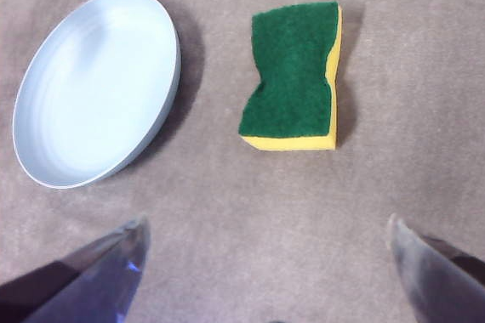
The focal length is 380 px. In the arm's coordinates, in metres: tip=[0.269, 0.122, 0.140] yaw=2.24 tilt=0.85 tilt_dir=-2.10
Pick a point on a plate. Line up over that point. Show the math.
Plate: pixel (97, 91)
Where the gripper would land: (347, 267)
Gap right in the image ≈ -0.233 m
Gap up in the image ≈ 0.176 m
Image right, in the arm's axes = (cos(yaw), sin(yaw)) = (cos(2.24), sin(2.24)) = (-0.620, 0.784)
Image up, in the arm's axes = (-sin(yaw), cos(yaw)) = (-0.784, -0.620)
Move = gap right · image right + gap up · image up = -0.233 · (-0.620, 0.784) + 0.176 · (-0.784, -0.620) = (0.006, -0.292) m
New position = tip + move = (0.269, 0.122) + (0.006, -0.292) = (0.275, -0.170) m
Distance to move = √(0.006² + (-0.292)²) = 0.292 m
Lined up before the move (within 0.02 m)? 0.292 ≥ 0.02, so no
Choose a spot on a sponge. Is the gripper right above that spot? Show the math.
Sponge: pixel (290, 112)
Where the gripper would land: (347, 267)
Gap right in the image ≈ -0.023 m
Gap up in the image ≈ 0.098 m
Image right, in the arm's axes = (cos(yaw), sin(yaw)) = (cos(2.24), sin(2.24)) = (-0.620, 0.784)
Image up, in the arm's axes = (-sin(yaw), cos(yaw)) = (-0.784, -0.620)
Move = gap right · image right + gap up · image up = -0.023 · (-0.620, 0.784) + 0.098 · (-0.784, -0.620) = (-0.063, -0.079) m
New position = tip + move = (0.269, 0.122) + (-0.063, -0.079) = (0.206, 0.043) m
Distance to move = √((-0.063)² + (-0.079)²) = 0.101 m
Lined up (within 0.02 m)? 0.101 ≥ 0.02, so no
